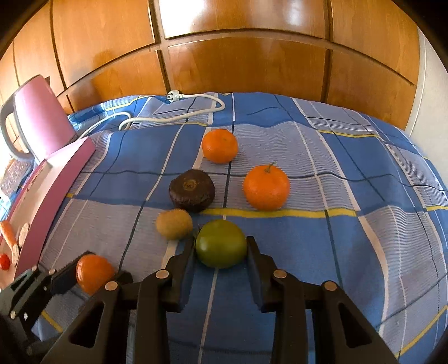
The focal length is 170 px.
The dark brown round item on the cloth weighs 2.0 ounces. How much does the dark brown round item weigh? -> 2.0 ounces
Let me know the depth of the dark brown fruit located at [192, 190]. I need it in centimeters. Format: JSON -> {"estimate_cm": 13.8}
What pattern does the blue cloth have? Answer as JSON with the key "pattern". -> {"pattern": "stripes"}
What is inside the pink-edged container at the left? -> Orange round items
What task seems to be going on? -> Picking up fruit
